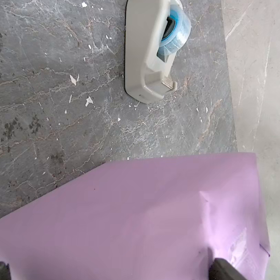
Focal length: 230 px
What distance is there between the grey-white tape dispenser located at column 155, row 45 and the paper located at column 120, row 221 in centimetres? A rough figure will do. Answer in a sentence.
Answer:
The distance from the grey-white tape dispenser located at column 155, row 45 to the paper located at column 120, row 221 is 21 centimeters.
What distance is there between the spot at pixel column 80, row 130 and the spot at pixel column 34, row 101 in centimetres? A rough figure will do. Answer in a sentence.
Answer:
The distance from the spot at pixel column 80, row 130 to the spot at pixel column 34, row 101 is 5 centimeters.
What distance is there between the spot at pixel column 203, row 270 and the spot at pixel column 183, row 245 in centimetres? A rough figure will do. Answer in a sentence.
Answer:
The distance from the spot at pixel column 203, row 270 to the spot at pixel column 183, row 245 is 1 centimeter.
